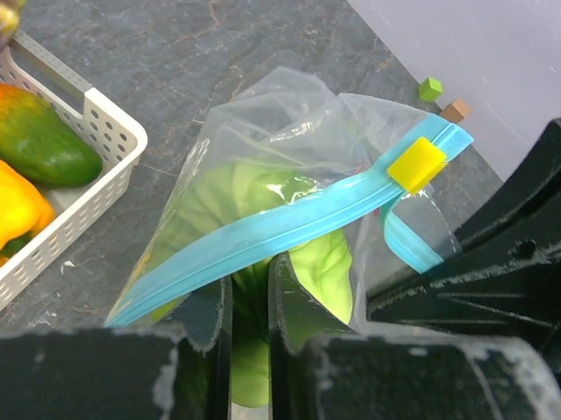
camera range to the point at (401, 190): 0.119m.
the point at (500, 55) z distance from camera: 0.575m.
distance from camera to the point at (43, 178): 0.284m.
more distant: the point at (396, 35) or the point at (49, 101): The point at (396, 35).
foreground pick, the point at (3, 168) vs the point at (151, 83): The point at (3, 168).
